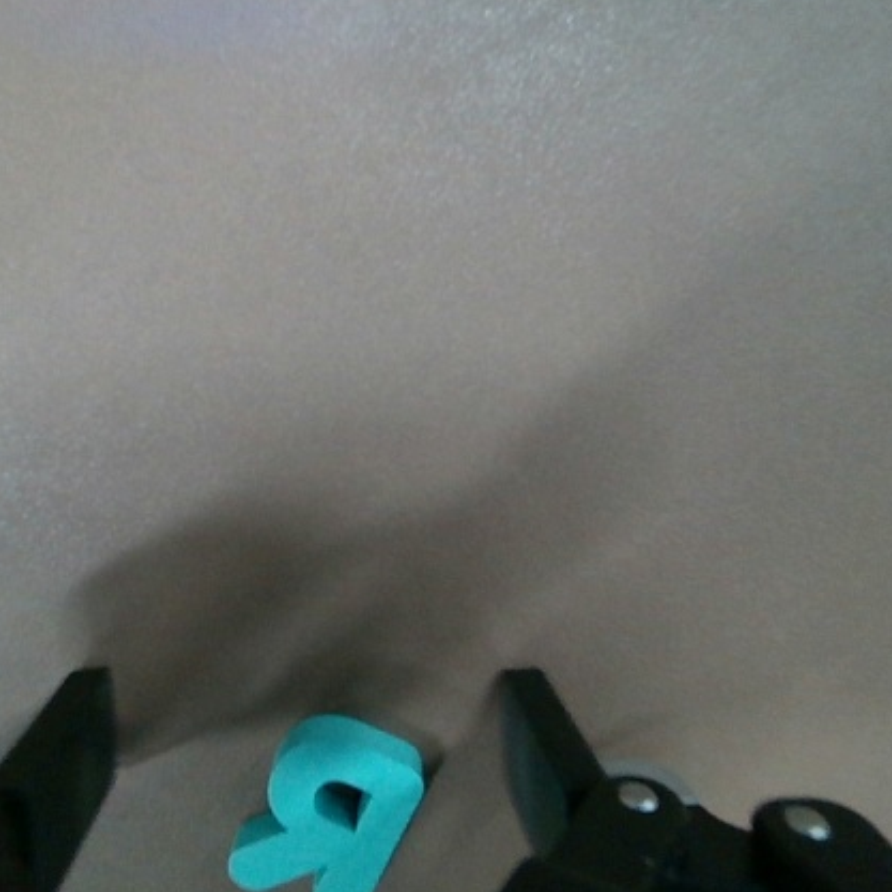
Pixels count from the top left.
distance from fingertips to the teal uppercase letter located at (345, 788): 2cm
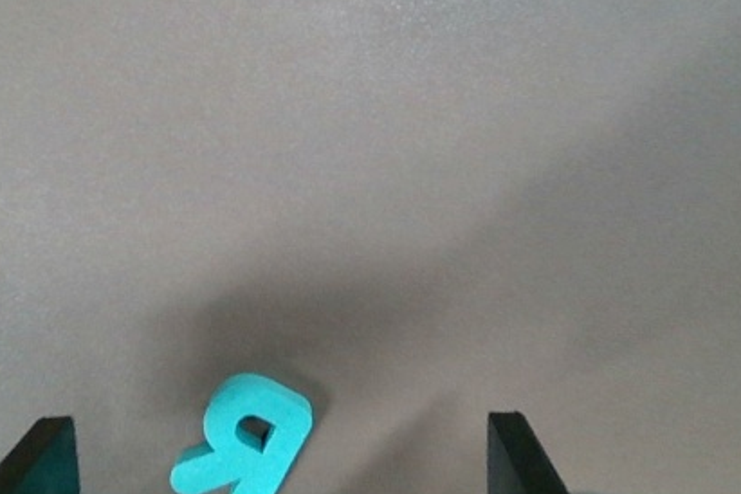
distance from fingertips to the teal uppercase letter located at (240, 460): 2cm
